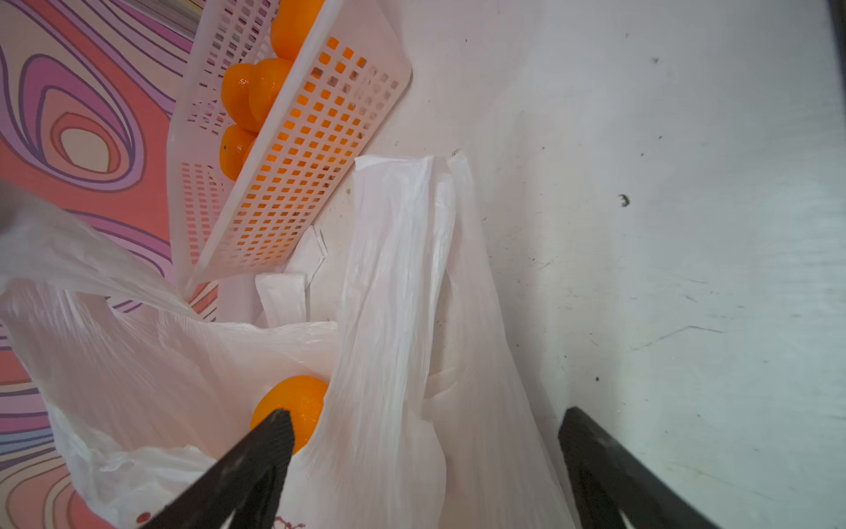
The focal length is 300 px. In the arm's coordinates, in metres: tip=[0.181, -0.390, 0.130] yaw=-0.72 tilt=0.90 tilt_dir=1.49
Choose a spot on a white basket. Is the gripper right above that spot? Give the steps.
White basket: pixel (239, 225)
Where the gripper would land: (532, 379)
Error right in the image ≈ -0.219 m
Error up in the image ≈ 0.114 m
Image right, in the arm's axes = (cos(yaw), sin(yaw)) = (cos(-0.72), sin(-0.72)) = (0.752, -0.659)
Image up, in the arm's axes = (-sin(yaw), cos(yaw)) = (0.659, 0.752)
Move = error right × image right + error up × image up = -0.219 × (0.752, -0.659) + 0.114 × (0.659, 0.752) = (-0.090, 0.230) m
Goal = tip + move = (0.181, -0.390) + (-0.090, 0.230) = (0.091, -0.160) m
Length of the move = √((-0.090)² + 0.230²) = 0.247 m
Lined up (within 0.02 m)? 0.247 ≥ 0.02, so no
